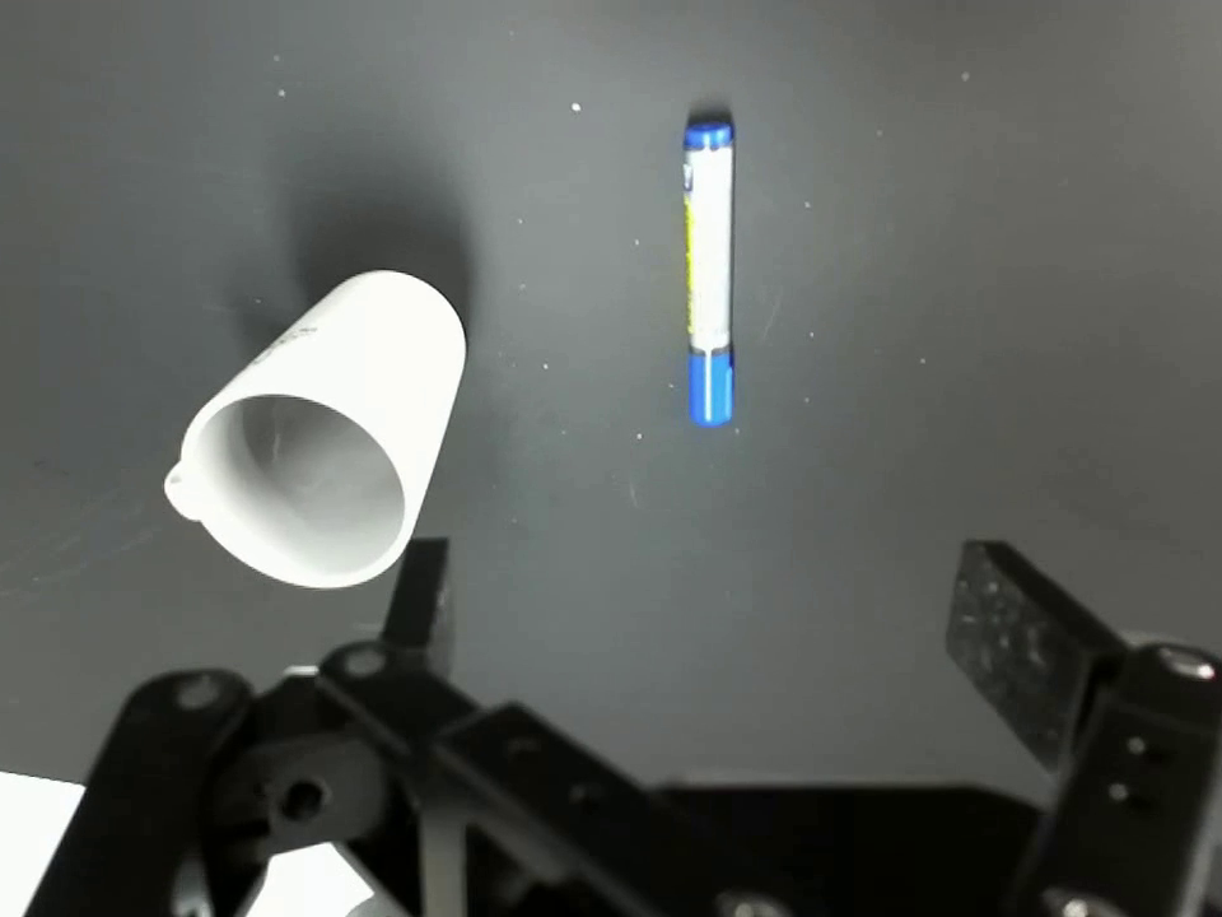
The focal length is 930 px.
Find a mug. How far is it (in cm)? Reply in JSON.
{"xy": [402, 362], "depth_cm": 35.2}
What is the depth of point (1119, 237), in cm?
36.9
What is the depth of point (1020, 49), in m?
0.339
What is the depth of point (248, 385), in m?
0.315
